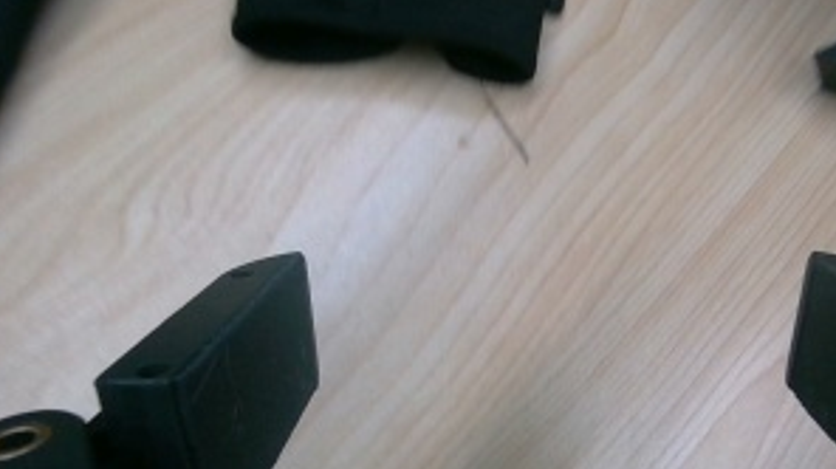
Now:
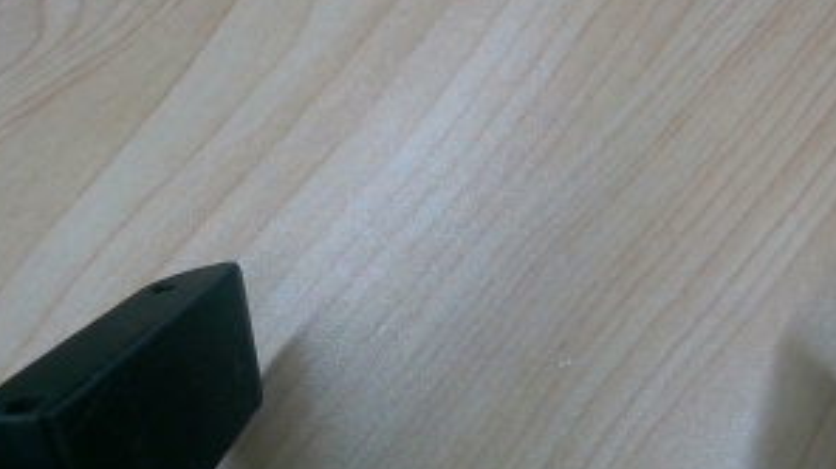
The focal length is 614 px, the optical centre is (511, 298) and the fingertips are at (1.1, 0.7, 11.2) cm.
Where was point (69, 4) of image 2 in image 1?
[145, 217]
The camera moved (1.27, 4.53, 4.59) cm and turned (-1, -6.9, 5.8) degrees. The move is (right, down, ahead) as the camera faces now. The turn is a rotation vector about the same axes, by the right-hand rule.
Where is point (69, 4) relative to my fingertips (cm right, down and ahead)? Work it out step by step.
Same point in image 1: (145, 217)
Lens distortion: small
Without the rotation = (145, 217) rotated by (1, 6.9, -5.8) degrees = (232, 243)
Disparity in y = 243 - 4 = 239 px
Pixels from centre = 243 - 298 = -55 px
Depth = (focal length * move down - pixels from centre * move ahead) / disparity = (614 * 4.53 - (-55) * 4.59) / 239 = (2781.42 - (-252.45)) / 239 = 3033.87 / 239 = 12.7 cm
Right of the camera ~ -9.3 cm
Down from the camera ~ -6.2 cm
Offset = (right, down, depth) - fingertips = (-9.3, -6.2, 12.7) - (1.1, 0.7, 11.2) = (-10.4, -6.9, 1.5) cm
Between the fingers? no
